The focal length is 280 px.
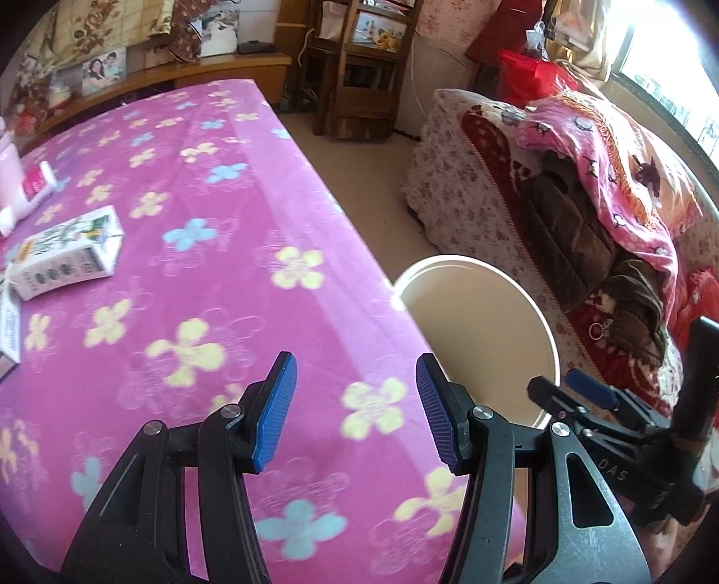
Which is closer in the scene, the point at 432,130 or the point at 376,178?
the point at 432,130

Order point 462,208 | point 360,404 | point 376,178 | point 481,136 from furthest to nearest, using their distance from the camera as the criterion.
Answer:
1. point 376,178
2. point 462,208
3. point 481,136
4. point 360,404

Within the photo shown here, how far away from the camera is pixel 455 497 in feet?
0.400

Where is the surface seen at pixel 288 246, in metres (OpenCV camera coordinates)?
(-0.050, -0.035, 0.200)

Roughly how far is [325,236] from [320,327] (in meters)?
0.080

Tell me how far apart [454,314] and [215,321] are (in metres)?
0.372

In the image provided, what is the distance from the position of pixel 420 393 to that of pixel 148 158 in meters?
0.370

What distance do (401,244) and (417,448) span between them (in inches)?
31.27

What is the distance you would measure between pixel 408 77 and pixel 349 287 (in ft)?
4.826

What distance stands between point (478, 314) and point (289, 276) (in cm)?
33.3

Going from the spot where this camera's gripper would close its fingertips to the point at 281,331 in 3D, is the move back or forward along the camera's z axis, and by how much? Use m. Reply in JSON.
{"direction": "forward", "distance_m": 0.031}

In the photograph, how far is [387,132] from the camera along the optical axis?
4.198 ft

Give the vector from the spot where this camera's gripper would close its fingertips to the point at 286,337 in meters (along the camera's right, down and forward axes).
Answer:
(-0.041, -0.009, 0.030)

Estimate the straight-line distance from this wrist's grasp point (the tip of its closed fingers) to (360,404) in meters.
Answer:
0.032

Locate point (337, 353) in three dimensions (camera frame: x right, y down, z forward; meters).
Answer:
(-0.011, 0.036, 0.162)

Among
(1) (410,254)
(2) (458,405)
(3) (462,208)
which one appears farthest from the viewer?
(1) (410,254)

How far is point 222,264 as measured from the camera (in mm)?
178

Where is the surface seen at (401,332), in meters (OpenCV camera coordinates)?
(0.030, 0.026, 0.180)

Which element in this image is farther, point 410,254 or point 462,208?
point 410,254

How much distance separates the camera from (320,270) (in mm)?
194

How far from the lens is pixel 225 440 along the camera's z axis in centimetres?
6.2

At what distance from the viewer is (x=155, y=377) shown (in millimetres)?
124

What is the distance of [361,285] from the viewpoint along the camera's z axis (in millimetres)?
195

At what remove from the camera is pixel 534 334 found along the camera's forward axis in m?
0.343

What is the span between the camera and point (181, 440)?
2.51 inches

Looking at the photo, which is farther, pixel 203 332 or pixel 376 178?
pixel 376 178

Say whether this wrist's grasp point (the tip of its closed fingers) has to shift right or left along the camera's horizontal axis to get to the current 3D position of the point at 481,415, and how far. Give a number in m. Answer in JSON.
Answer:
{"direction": "right", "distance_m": 0.039}
